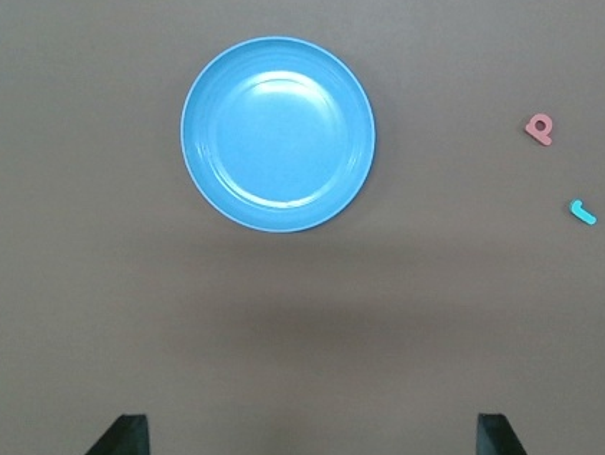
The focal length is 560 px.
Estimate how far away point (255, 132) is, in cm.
58.3
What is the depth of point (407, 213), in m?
0.606
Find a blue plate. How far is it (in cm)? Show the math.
Position in the image: (277, 124)
Opposite edges: (234, 46), (321, 221)
Span in the image = sqrt((321 - 234)^2 + (221 - 46)^2) = 195 px
True span: about 19.6 cm
Depth = focal length * true span / span in the image = 560 * 19.6 / 195 = 56.3 cm
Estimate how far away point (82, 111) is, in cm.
58.5
